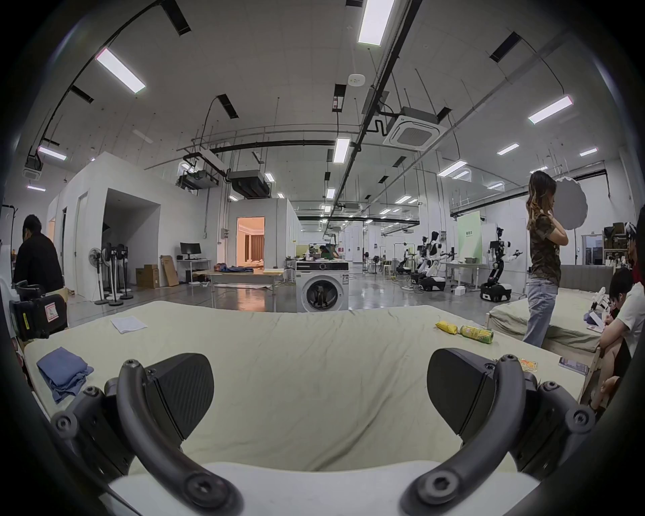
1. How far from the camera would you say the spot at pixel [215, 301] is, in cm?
206.4 cm.
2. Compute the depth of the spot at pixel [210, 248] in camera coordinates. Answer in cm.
604.2 cm.
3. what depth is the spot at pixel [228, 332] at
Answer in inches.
29.8 in.
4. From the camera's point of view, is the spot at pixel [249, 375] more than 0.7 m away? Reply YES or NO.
NO.
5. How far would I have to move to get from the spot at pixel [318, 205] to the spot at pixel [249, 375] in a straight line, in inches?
354.2 in.
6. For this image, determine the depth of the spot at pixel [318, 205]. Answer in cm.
898.0 cm.
